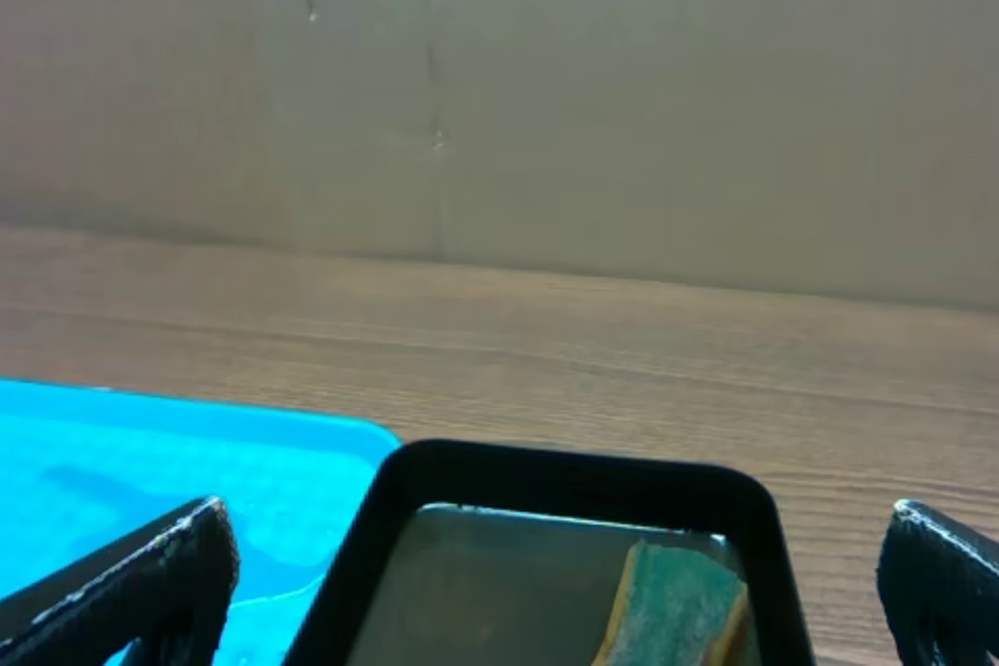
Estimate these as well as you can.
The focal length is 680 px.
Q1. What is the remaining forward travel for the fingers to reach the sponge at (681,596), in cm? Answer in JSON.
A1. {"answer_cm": 12.4}

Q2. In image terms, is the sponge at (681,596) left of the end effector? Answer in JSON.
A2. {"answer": false}

